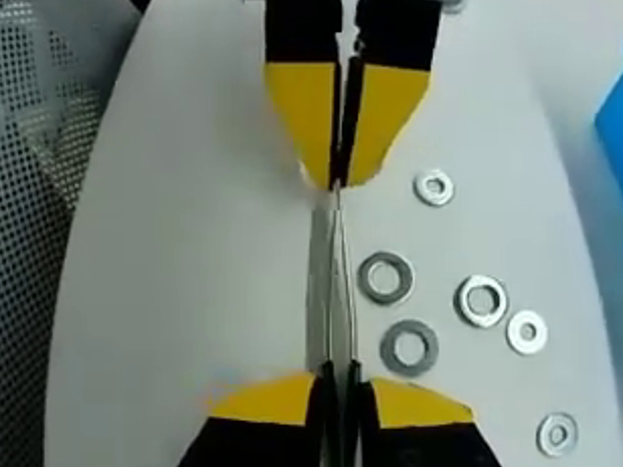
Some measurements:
Question: Please determine how far apart point x=284, y=334 and the tweezers seen at x=324, y=279 are. A rough figure will do.
Answer: Close to 2 cm.

Question: Of point x=597, y=114 and the tweezers seen at x=324, y=279, is the latter farther from the camera?
Answer: No.

Question: does the camera sit more than 10 cm from point x=316, y=294
Answer: Yes.

Question: Between point x=314, y=193 and point x=504, y=332, which is further from where the shot was taken?
Answer: It would be point x=314, y=193.

